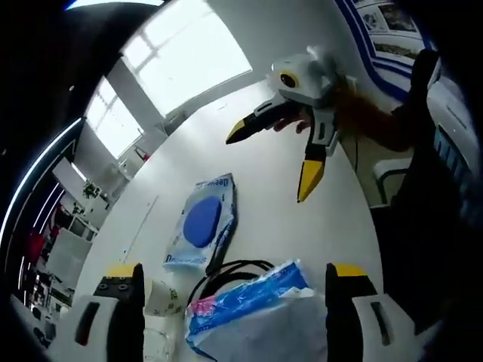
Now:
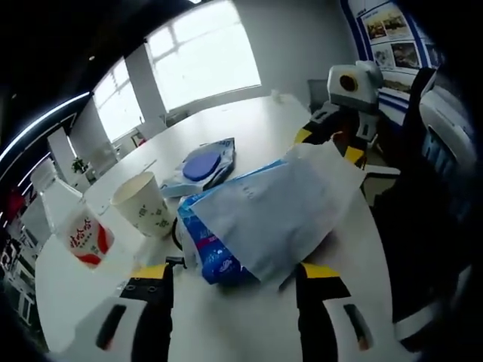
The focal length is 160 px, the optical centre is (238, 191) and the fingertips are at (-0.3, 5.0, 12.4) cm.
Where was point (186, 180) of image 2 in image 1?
[189, 246]
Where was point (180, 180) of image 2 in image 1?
[183, 246]
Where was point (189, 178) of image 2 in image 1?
[191, 243]
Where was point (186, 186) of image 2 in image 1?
[190, 266]
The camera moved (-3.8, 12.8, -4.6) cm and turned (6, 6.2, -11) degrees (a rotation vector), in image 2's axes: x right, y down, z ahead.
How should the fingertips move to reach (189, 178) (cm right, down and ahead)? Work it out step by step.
Same point in image 1: (191, 243)
Lens distortion: small
With the camera's turn undone = (191, 243) rotated by (-6, -6.2, 11) degrees = (158, 252)
Shift in y = 252 - 178 = 74 px
Pixels from centre = 252 - 191 = 61 px
Depth = (focal length * move down - pixels from centre * move ahead) / shift = (160 * 12.8 - 61 * (-4.6)) / 74 = (2048 - (-280.6)) / 74 = 2328.6 / 74 = 31.5 cm
Right of the camera ~ -10.1 cm
Down from the camera ~ -2.7 cm
From the fingertips = (right, down, depth) - fingertips = (-10.1, -2.7, 31.5) - (-0.3, 5.0, 12.4) = (-9.8, -7.7, 19.1) cm
Would closing now pinch that exact spot? no
